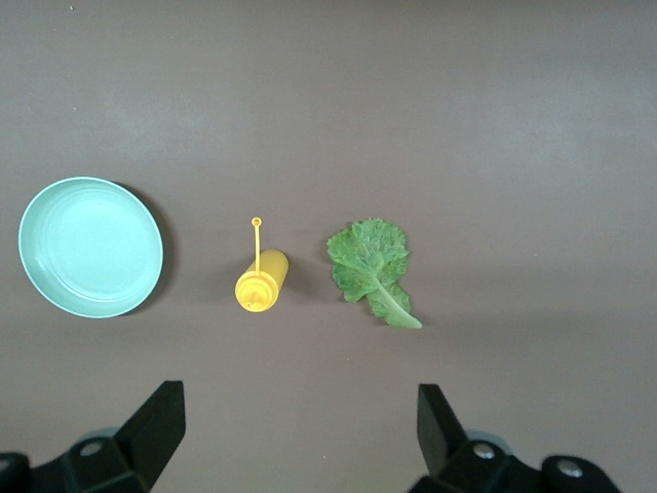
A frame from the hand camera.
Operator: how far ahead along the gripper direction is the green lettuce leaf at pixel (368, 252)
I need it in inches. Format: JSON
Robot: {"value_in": 15.5}
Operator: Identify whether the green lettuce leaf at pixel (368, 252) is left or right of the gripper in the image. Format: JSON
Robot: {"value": "right"}
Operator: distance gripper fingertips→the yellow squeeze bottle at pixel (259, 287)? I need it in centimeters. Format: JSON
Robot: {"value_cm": 26.8}
